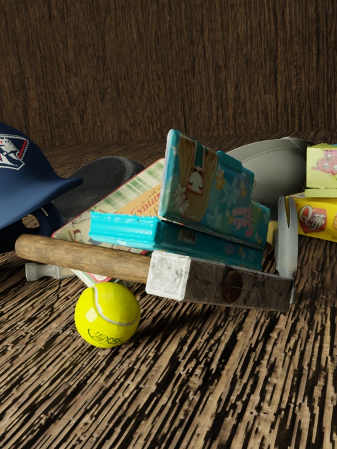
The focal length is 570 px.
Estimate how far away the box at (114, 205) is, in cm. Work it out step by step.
Opposite edges: (52, 237), (164, 158)
Actual size ≈ 17.8 cm
Size in pixels = √((164 - 52)² + (237 - 158)²) = 137 px
Distance = focal length × actual size / size in pixels = 570 × 17.8 / 137 = 74.1 cm
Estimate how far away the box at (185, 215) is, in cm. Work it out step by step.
Opposite edges: (92, 212), (265, 243)
Actual size ≈ 20.1 cm
Size in pixels = √((265 - 92)² + (243 - 212)²) = 176 px
Distance = focal length × actual size / size in pixels = 570 × 20.1 / 176 = 65.1 cm
